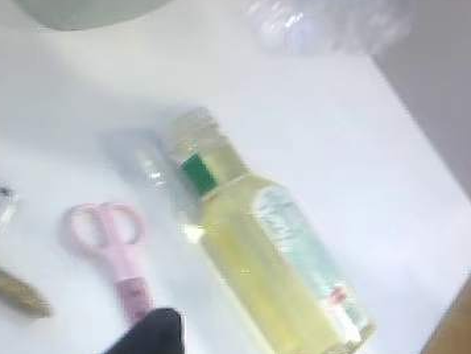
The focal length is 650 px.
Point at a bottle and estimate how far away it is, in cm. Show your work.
Location: (281, 274)
Opposite edges: (216, 267), (301, 213)
Apparent size = sqrt((301 - 216)^2 + (267 - 213)^2) = 101 px
Physical size: about 7.1 cm
Depth = focal length * physical size / apparent size = 650 * 7.1 / 101 = 45.7 cm
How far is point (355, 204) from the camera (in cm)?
62.0
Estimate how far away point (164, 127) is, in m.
0.462
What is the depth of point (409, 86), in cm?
124.7
